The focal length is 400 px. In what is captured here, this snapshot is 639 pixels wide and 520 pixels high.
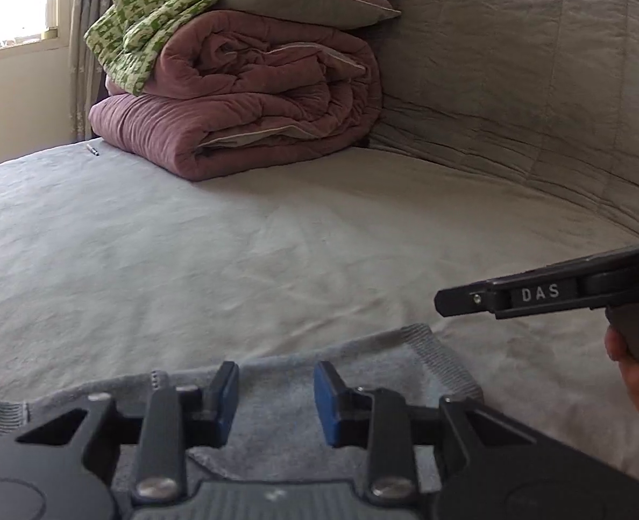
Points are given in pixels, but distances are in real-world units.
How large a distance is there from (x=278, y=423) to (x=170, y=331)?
0.12m

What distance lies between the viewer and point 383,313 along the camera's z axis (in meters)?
0.31

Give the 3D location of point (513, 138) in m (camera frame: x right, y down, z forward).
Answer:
(0.362, -0.222, 0.655)

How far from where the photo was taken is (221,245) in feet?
1.29

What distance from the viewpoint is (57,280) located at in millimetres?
318

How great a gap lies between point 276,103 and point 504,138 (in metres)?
0.43

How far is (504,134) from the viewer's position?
2.199 feet

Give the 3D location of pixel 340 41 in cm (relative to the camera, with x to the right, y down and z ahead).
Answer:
(5.5, -45.9, 76.0)

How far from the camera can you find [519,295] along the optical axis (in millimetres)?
178

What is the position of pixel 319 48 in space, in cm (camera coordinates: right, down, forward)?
(0.9, -41.5, 71.3)

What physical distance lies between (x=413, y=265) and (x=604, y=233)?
1.138ft

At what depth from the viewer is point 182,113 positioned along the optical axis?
618 mm

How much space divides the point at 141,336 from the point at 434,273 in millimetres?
261

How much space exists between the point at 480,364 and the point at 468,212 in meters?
0.31

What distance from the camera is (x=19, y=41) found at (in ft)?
4.70

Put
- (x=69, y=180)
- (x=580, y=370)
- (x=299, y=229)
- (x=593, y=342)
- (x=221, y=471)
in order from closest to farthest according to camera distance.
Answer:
(x=221, y=471), (x=580, y=370), (x=593, y=342), (x=299, y=229), (x=69, y=180)

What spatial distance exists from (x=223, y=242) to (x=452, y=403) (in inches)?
13.36

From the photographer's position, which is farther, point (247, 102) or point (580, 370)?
point (247, 102)

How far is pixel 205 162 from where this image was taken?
624mm

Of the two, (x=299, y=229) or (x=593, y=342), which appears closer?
(x=593, y=342)

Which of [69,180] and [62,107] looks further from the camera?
[62,107]

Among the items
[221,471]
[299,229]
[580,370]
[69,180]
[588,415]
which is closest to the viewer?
[221,471]

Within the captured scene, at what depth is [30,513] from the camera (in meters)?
0.04
